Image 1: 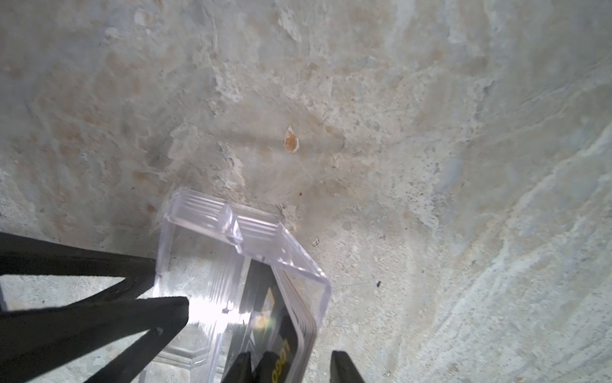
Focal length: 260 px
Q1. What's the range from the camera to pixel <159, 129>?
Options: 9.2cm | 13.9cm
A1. 13.9cm

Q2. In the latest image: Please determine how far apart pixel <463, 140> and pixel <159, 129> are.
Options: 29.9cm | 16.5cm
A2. 16.5cm

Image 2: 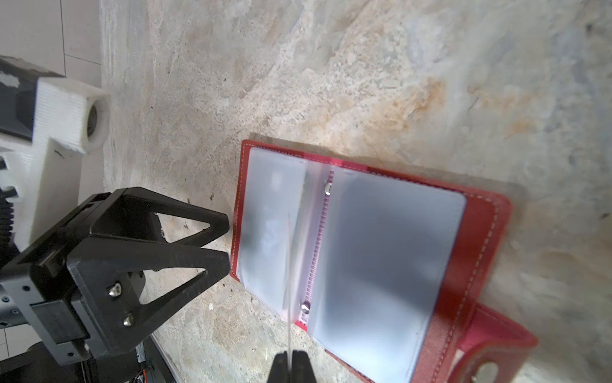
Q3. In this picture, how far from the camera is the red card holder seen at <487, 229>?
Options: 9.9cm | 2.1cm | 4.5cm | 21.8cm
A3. 9.9cm

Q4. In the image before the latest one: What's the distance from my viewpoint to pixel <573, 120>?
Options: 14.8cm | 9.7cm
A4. 14.8cm

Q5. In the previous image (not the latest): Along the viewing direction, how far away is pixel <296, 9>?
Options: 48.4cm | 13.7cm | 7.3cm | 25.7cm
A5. 13.7cm

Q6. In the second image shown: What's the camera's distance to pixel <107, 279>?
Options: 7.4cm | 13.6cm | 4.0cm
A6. 13.6cm

